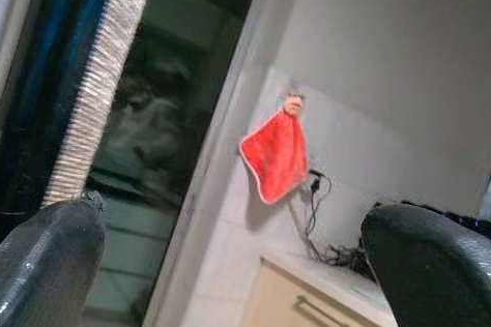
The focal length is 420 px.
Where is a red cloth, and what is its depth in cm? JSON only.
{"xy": [272, 150], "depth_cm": 118.9}
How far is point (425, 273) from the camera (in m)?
0.076
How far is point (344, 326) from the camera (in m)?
1.046
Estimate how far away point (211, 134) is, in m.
1.225
